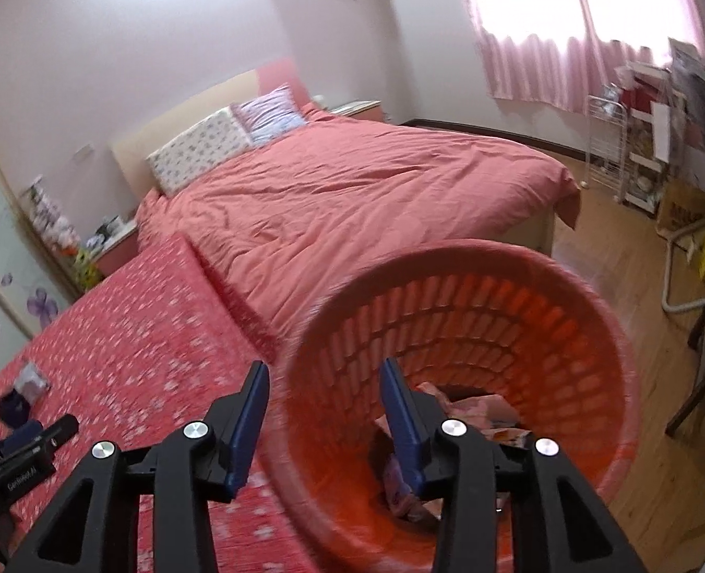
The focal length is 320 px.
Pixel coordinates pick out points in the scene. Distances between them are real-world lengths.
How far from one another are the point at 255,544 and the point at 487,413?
32.3cm

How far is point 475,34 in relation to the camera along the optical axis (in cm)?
166.9

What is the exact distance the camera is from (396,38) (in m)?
2.311

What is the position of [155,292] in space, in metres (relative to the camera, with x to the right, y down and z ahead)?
(-0.257, 0.008, 0.367)

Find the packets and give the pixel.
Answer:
(22, 392)

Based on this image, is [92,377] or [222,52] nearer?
[92,377]

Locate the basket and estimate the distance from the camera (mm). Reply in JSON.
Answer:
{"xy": [562, 324], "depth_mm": 239}

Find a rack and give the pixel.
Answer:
(640, 157)

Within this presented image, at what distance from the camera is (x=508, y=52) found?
1.593 meters

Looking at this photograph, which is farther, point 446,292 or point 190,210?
point 190,210

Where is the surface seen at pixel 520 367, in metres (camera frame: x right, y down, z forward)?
(0.185, 0.087, 0.312)

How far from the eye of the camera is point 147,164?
173.7cm

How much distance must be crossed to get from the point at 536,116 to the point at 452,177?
5.487ft

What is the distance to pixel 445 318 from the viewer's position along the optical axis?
0.334 meters

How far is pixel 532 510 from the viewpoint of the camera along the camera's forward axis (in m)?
0.053

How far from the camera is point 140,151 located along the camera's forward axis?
1.680 metres

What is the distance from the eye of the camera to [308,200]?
3.469ft

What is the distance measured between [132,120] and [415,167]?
76.64 inches

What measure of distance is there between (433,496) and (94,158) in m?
2.509

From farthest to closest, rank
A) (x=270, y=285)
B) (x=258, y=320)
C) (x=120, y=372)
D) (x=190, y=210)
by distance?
(x=190, y=210) > (x=270, y=285) > (x=258, y=320) > (x=120, y=372)
